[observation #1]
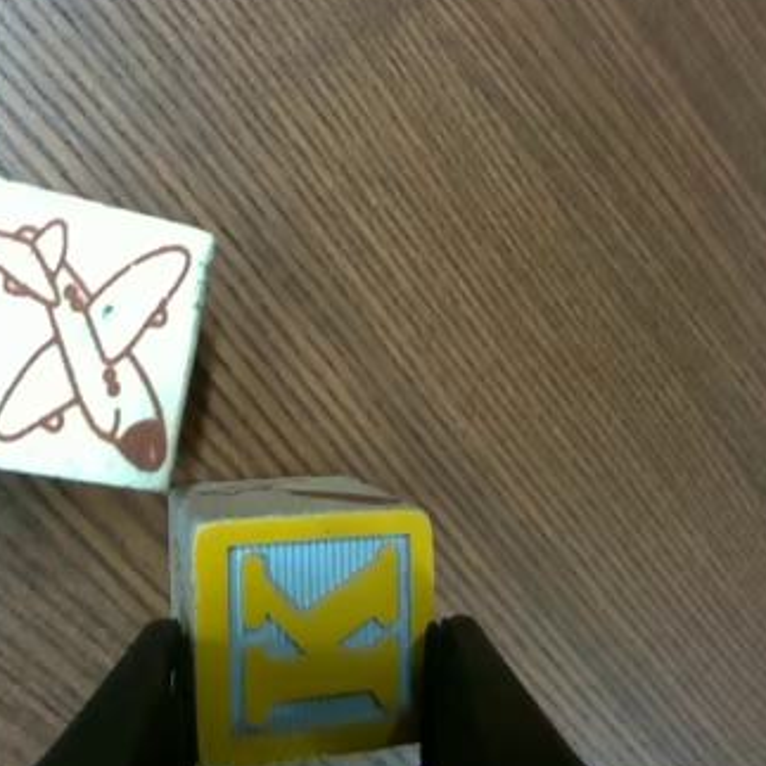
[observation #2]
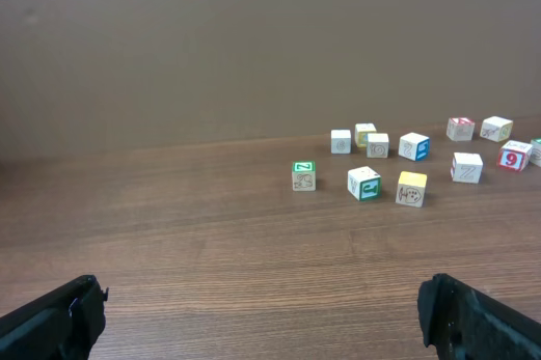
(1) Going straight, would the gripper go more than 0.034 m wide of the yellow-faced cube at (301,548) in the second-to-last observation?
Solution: no
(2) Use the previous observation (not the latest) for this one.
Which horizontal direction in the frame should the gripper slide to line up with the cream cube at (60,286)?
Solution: left
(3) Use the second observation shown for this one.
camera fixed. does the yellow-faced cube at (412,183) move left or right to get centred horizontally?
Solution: left
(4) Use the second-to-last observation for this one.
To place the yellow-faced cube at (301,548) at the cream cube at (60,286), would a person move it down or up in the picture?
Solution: up
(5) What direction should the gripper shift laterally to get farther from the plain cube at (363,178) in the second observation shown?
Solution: left
